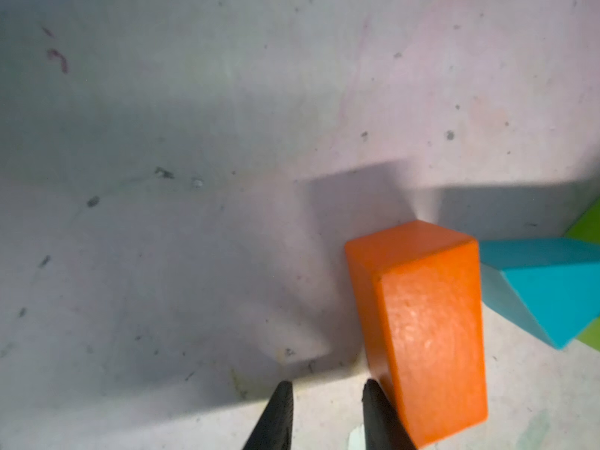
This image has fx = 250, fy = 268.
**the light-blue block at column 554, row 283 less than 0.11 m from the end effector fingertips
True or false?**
true

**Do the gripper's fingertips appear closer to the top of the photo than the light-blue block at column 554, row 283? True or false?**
false

